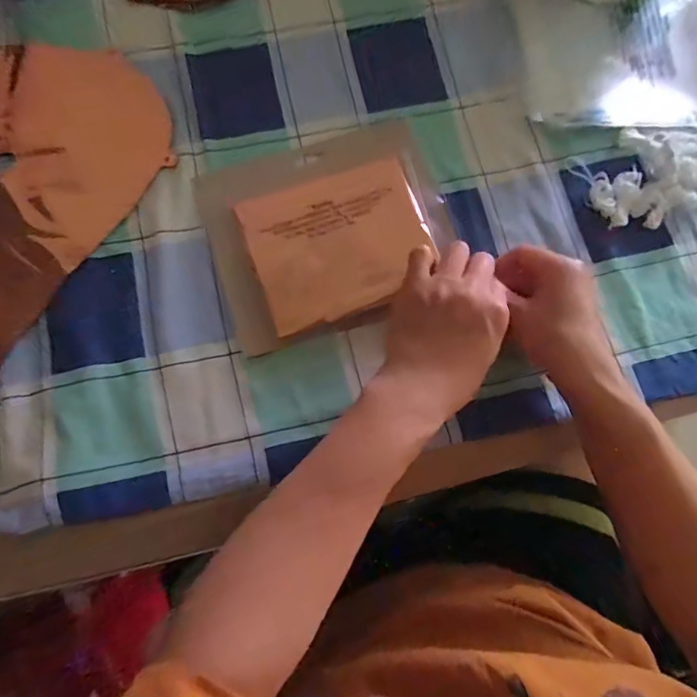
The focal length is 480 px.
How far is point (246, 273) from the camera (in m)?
0.384
